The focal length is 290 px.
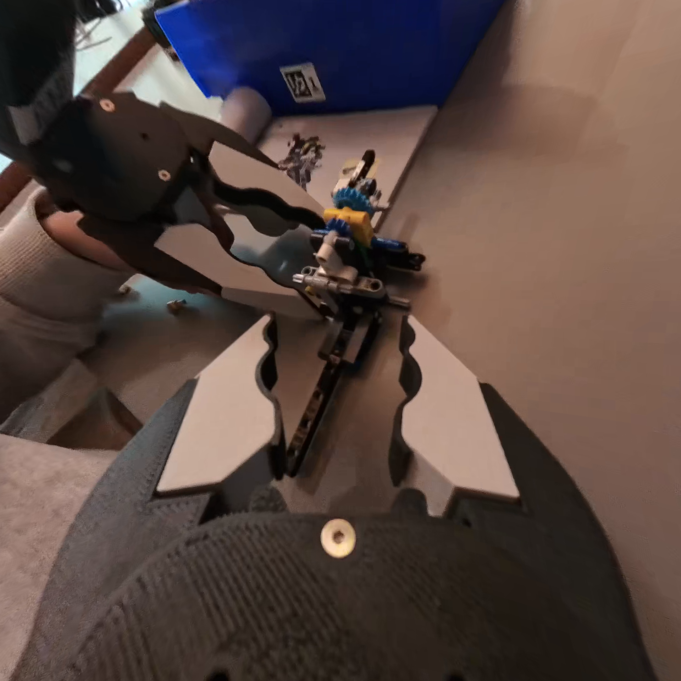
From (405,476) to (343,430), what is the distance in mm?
87

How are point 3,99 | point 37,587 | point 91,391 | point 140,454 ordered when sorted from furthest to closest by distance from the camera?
point 91,391
point 37,587
point 3,99
point 140,454

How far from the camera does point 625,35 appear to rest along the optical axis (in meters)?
0.199

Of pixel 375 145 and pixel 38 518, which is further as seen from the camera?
pixel 375 145

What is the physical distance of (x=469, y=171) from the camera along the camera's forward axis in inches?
7.89

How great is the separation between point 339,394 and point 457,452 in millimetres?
105

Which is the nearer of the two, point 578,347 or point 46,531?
point 578,347

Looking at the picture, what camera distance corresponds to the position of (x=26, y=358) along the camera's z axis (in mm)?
233

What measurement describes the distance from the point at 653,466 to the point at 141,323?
1.140 feet

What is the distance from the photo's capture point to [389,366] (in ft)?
0.543

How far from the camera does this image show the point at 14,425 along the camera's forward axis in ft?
0.892

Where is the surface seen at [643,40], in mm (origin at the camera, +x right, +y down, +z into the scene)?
(203, -201, 192)

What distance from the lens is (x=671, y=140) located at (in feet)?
0.522

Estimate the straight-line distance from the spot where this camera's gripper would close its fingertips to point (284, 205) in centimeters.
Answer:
8.7

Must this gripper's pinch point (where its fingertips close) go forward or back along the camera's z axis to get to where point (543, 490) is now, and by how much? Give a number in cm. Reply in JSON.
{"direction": "back", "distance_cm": 9.1}

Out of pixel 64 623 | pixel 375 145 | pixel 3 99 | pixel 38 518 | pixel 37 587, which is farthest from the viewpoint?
pixel 375 145

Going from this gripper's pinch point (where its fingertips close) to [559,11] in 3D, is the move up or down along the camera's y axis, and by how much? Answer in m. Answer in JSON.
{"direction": "up", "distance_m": 0.252}

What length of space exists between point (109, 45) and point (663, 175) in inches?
42.93

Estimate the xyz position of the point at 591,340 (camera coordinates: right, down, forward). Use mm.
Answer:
(119, 0, 136)

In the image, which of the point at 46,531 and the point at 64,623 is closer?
the point at 64,623

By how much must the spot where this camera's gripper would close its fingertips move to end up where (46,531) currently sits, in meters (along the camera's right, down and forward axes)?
(-0.172, 0.126, 0.015)

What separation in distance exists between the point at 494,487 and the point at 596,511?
91 millimetres

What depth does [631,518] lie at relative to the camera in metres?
0.108

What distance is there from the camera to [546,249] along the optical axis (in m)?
0.160

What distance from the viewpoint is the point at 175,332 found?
242 mm

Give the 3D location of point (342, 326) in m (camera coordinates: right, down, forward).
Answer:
(0.001, -0.008, 0.169)

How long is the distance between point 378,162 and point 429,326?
153 mm
